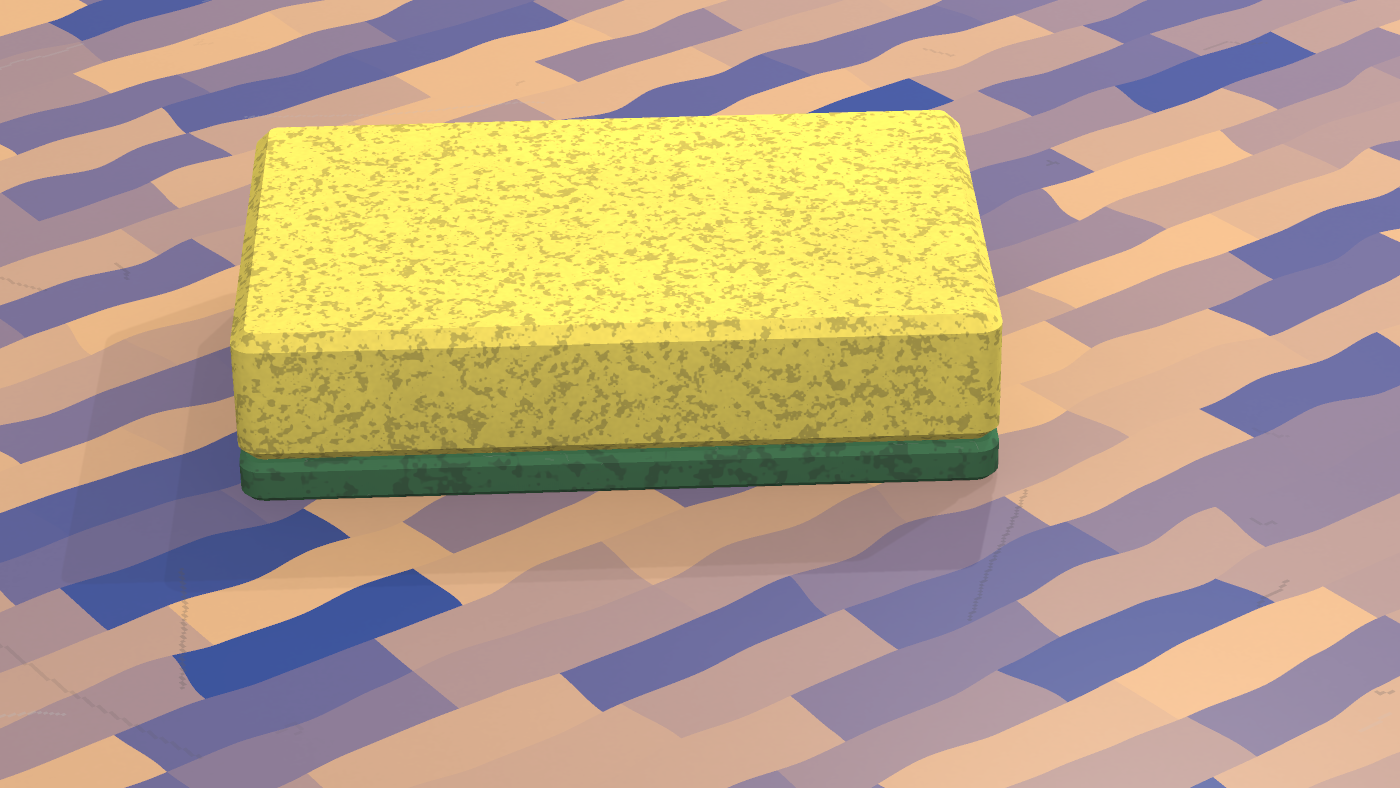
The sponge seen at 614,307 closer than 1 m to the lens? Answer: yes
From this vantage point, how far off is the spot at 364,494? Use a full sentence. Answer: Looking through the camera, the spot at 364,494 is about 0.546 m away.
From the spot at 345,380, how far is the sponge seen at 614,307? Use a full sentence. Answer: The Euclidean distance from the spot at 345,380 to the sponge seen at 614,307 measures 0.038 m.
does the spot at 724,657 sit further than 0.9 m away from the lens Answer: no
